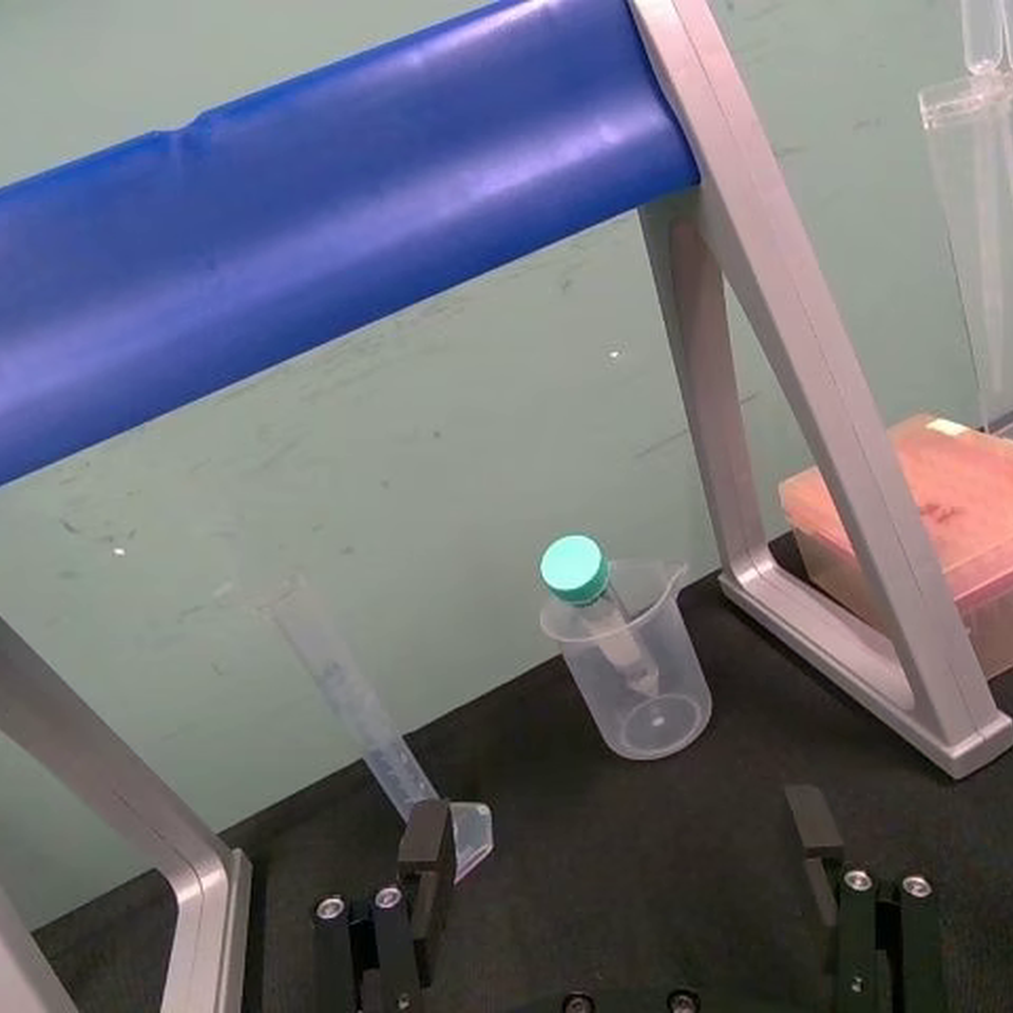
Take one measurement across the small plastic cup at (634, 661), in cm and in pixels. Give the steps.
Actual span ≈ 5.0 cm
Edges: (579, 692), (687, 633)
Span in the image = √((687 − 579)² + (692 − 633)²) = 123 px
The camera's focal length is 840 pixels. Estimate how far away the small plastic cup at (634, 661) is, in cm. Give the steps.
Depth = focal length × actual span ÷ span in the image = 840 × 5.0 ÷ 123 = 34.1 cm
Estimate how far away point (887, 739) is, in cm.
30.3
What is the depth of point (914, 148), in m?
0.70
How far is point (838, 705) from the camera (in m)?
0.33
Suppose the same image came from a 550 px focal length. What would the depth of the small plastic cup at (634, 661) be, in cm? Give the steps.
Depth = focal length × actual span ÷ span in the image = 550 × 5.0 ÷ 123 = 22.4 cm
